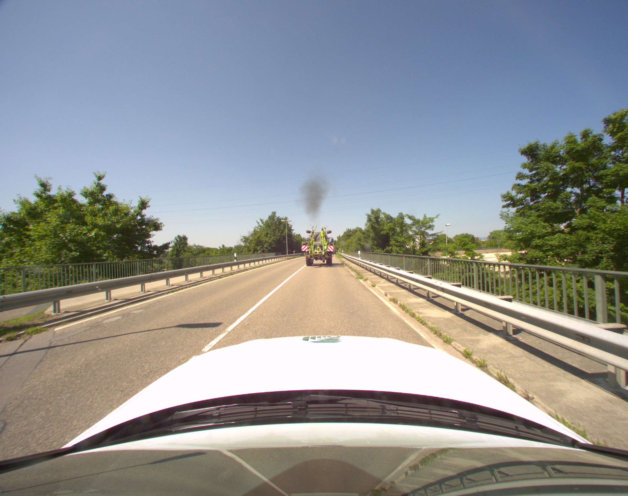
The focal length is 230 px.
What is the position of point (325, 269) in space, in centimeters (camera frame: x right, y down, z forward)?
(54, 166, 1750)

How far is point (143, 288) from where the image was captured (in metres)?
8.44

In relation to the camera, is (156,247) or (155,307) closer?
(155,307)

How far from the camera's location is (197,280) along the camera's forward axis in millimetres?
12035

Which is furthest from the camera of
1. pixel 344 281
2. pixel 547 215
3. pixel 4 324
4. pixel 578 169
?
pixel 547 215

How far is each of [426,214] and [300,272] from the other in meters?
13.7

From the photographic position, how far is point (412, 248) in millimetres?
21374

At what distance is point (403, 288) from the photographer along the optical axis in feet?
26.6

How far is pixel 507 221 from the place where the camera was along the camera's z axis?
15.4 metres

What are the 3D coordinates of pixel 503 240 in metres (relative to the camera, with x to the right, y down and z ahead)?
(13.90, -0.43, 17.67)

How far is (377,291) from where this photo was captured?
8.20 meters

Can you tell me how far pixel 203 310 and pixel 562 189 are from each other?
23.7 metres

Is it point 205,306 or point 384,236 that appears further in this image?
point 384,236

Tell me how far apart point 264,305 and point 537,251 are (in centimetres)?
1647

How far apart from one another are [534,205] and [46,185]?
31710mm

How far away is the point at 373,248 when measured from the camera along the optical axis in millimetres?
25235

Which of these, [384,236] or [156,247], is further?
[384,236]

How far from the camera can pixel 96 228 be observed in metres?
13.1

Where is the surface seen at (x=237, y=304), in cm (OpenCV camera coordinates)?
(-236, 165, 682)

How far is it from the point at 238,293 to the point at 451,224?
25066 millimetres

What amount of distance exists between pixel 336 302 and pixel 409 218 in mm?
17234

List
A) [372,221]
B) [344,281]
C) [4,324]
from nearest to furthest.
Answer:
[4,324] → [344,281] → [372,221]

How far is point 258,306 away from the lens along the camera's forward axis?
648 centimetres
